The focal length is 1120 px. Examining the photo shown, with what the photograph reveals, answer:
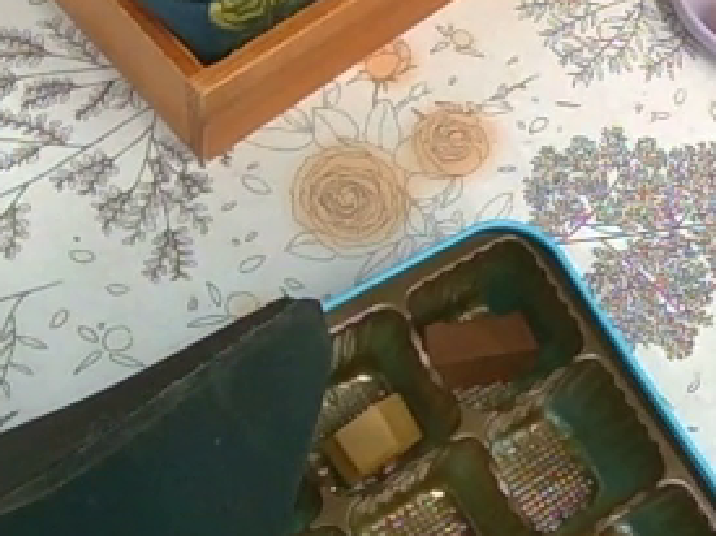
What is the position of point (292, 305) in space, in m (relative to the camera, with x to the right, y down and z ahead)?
(-0.007, 0.004, 0.146)

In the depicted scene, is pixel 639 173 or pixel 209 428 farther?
pixel 639 173

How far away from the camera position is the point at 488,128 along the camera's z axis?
404 mm

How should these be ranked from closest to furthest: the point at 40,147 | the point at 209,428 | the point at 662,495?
the point at 209,428
the point at 662,495
the point at 40,147

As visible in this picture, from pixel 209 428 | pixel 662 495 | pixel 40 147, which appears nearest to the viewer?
pixel 209 428

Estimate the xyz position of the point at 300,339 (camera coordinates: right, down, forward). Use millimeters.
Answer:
(-6, 9, 145)

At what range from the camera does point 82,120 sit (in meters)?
0.393

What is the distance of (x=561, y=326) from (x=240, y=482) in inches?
8.67

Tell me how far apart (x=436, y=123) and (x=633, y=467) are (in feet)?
0.473

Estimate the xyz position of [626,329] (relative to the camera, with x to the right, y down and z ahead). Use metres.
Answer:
(0.092, 0.022, 0.381)

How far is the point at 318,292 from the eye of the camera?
378 mm

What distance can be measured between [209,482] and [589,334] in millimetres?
220

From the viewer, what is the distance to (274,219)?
38.6cm

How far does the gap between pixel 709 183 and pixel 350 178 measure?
13.2cm

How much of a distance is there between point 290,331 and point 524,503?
0.679 ft

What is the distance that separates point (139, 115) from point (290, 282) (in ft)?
0.248

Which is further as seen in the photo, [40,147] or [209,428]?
[40,147]

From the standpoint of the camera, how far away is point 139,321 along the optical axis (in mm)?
372

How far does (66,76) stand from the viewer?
398mm

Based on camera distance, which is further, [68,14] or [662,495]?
[68,14]

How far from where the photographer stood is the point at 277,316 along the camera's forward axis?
0.140 m

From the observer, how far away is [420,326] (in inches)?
13.74

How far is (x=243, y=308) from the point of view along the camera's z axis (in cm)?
37.5
